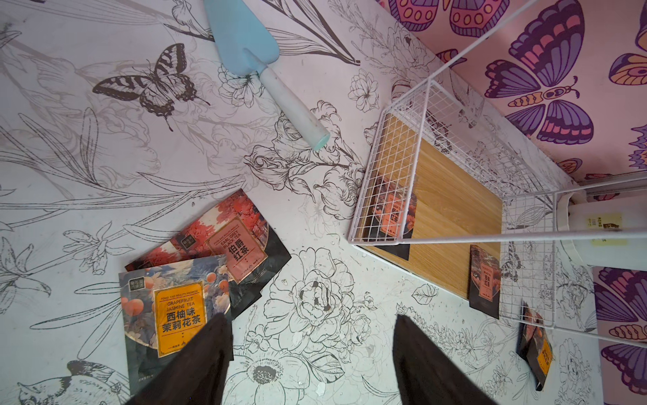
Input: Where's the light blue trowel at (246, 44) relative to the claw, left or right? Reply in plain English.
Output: In this image, the light blue trowel at (246, 44) sits on the gripper's left.
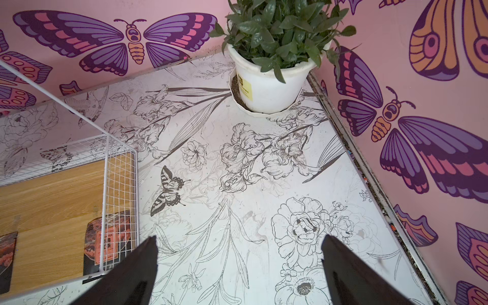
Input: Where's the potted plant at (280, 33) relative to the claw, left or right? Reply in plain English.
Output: In this image, the potted plant at (280, 33) sits on the gripper's right.
